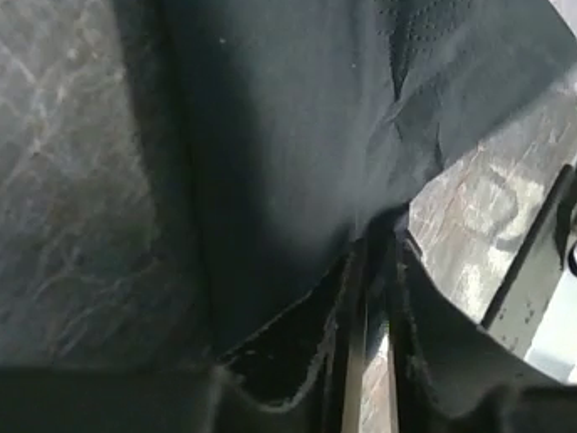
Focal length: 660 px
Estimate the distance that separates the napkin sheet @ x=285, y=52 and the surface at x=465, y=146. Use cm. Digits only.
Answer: 8.5
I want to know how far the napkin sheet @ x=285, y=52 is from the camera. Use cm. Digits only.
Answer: 11.0
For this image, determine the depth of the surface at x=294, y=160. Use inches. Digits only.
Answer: 4.7
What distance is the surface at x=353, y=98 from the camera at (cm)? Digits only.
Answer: 13.5
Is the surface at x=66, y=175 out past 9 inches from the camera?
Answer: No.
